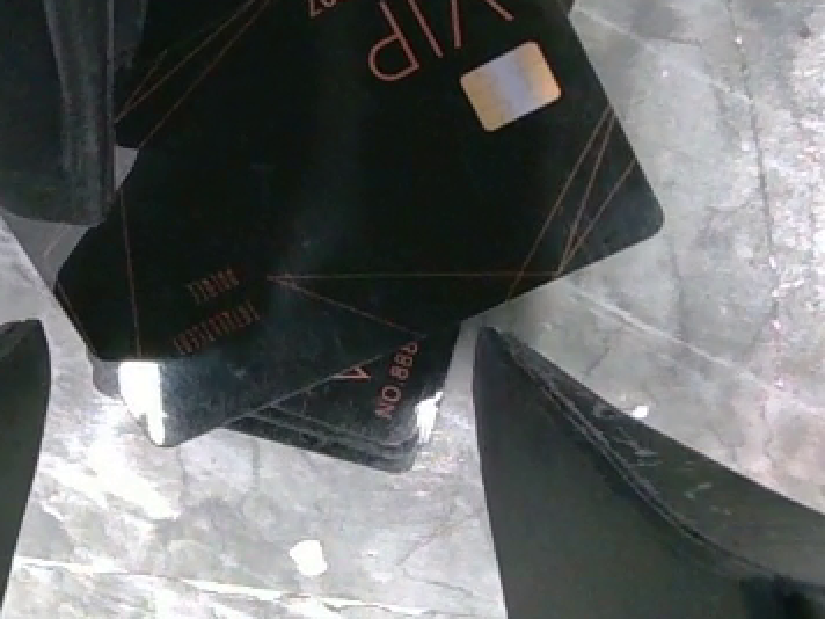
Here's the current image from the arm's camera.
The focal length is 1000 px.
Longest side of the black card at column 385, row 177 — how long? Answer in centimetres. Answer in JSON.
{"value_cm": 8.4}

